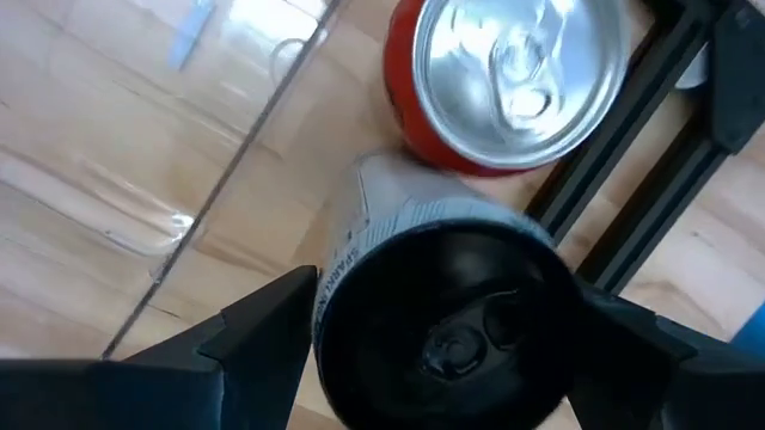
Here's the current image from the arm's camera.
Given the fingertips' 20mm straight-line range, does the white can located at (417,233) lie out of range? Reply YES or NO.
YES
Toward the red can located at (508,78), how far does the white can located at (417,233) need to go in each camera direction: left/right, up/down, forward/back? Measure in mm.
23mm to the right, 36mm up and 14mm forward
